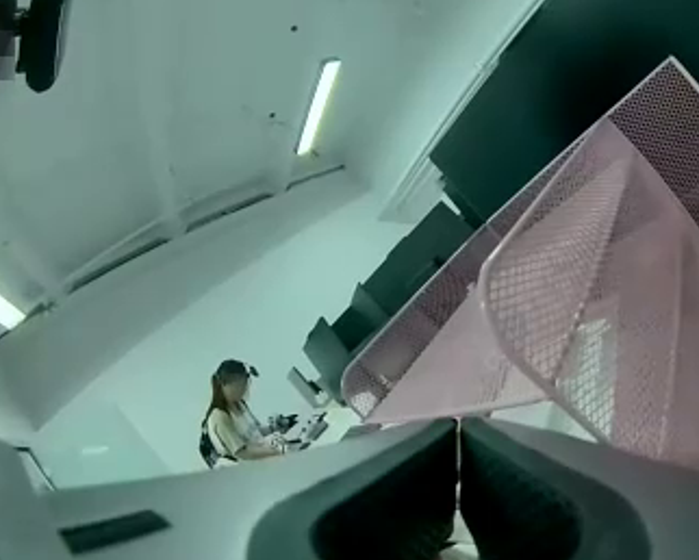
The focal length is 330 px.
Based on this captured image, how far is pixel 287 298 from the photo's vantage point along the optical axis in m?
3.778

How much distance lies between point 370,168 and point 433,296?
4.336 m

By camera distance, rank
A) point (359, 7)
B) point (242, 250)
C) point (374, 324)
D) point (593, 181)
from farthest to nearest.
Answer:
point (242, 250), point (359, 7), point (374, 324), point (593, 181)

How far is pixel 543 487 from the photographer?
0.191ft

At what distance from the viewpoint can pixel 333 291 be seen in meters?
3.907

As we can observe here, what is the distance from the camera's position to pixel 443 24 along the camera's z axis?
2.619m

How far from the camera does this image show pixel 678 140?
0.185 m

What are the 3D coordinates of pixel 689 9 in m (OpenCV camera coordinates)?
(0.321, -0.283, 0.146)

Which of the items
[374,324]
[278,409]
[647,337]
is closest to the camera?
[647,337]

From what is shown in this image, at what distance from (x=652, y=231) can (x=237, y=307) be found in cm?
375.3

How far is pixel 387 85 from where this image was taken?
3459mm

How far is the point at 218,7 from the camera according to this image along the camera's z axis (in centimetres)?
199.5

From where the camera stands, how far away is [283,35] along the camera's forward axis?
99.27 inches

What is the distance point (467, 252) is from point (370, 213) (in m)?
4.184

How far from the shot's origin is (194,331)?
3.449m

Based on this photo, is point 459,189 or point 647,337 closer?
point 647,337

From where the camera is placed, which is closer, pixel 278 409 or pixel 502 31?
pixel 502 31

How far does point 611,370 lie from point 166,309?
12.922 feet

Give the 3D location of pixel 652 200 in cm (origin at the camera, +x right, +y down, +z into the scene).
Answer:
(24.0, -6.2, 18.4)

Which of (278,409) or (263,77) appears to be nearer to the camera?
(263,77)

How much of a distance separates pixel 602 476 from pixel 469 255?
1.204 feet

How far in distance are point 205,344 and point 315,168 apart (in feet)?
8.574

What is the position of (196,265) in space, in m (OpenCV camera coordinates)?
(-1.692, -0.133, 3.731)
